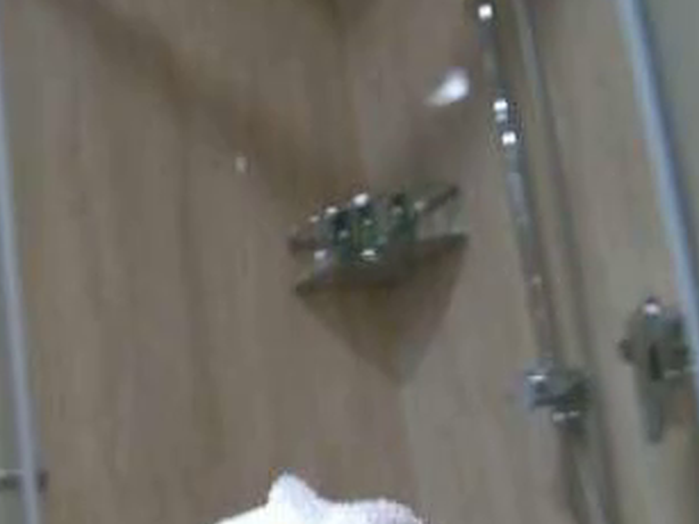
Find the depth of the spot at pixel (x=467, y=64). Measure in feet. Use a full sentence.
The range from the camera to the spot at pixel (x=467, y=64) is 4.0 ft.
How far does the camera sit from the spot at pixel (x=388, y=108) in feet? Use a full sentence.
From the viewpoint of this photo, the spot at pixel (x=388, y=108) is 4.5 ft away.
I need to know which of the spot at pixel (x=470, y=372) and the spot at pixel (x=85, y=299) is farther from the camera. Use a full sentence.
Checking the spot at pixel (x=470, y=372) against the spot at pixel (x=85, y=299), the farther from the camera turns out to be the spot at pixel (x=470, y=372).
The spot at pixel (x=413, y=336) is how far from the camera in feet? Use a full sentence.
The camera is separated from the spot at pixel (x=413, y=336) by 4.3 ft.
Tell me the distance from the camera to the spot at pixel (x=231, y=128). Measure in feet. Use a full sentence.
The z-distance from the camera to the spot at pixel (x=231, y=128) is 4.2 ft.
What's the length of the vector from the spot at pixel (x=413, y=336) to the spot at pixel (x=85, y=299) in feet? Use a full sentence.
The 3D distance between the spot at pixel (x=413, y=336) and the spot at pixel (x=85, y=299) comes to 1.9 ft.
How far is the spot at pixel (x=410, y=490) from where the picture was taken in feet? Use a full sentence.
The scene depth at the spot at pixel (x=410, y=490) is 4.3 ft.
